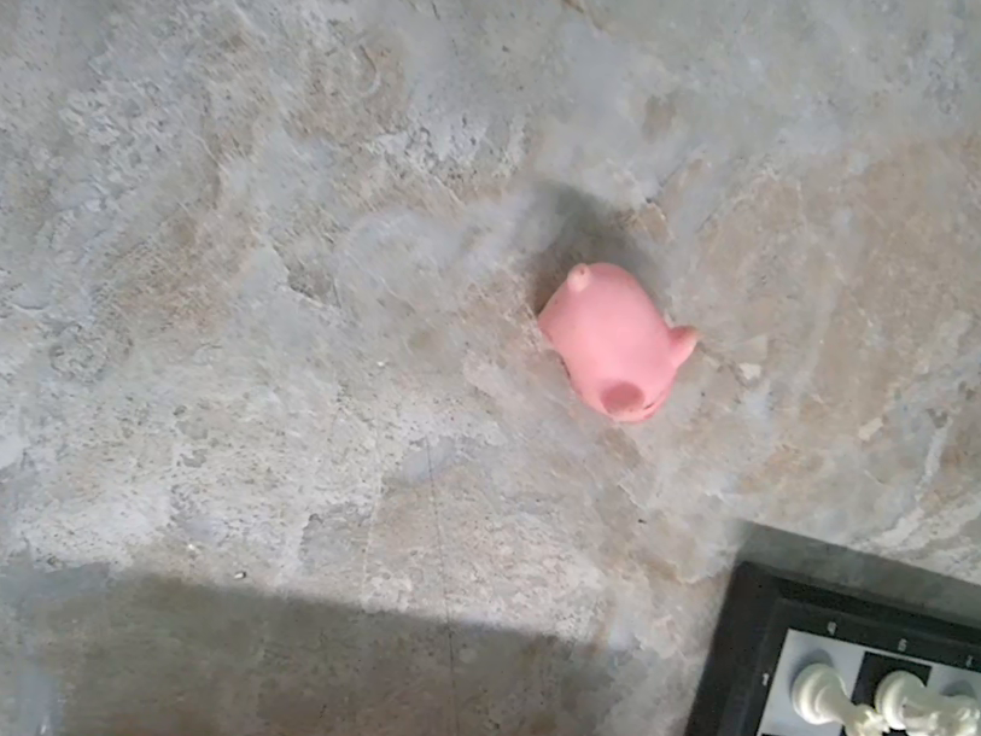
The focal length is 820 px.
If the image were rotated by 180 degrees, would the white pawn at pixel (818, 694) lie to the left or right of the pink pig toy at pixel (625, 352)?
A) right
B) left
B

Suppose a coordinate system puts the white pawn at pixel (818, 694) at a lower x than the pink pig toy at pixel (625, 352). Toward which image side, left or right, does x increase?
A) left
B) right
A

